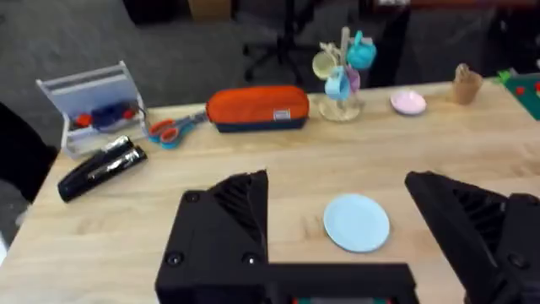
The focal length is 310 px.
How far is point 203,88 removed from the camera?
7.752 feet

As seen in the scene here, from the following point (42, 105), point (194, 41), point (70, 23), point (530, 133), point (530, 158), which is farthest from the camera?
point (70, 23)

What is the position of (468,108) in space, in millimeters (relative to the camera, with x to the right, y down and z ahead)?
(481, -111, 734)

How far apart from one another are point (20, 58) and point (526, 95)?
380.2 cm

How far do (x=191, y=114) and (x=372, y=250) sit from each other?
1.744ft

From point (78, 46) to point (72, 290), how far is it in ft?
10.430

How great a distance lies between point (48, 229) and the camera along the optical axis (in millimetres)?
599

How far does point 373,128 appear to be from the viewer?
0.715 metres

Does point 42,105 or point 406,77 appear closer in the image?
point 406,77

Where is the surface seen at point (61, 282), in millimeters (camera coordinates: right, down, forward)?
(-355, 219, 528)

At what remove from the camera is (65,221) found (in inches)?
23.94

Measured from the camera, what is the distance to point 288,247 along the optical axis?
53.8 cm

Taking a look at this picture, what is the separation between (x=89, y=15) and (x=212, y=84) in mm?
2136

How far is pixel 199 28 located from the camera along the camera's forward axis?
9.961ft

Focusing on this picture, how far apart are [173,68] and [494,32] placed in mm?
2708

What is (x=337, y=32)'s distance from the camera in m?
2.746

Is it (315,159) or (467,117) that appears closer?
(315,159)

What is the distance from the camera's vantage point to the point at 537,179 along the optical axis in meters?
0.592

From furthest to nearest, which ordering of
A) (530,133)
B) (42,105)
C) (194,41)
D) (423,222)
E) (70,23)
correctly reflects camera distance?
(70,23)
(194,41)
(42,105)
(530,133)
(423,222)

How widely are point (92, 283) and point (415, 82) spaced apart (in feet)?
7.507

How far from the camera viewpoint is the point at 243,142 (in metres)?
0.716

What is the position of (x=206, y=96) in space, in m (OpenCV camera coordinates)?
(-0.458, -0.436, 2.295)

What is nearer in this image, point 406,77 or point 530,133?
point 530,133
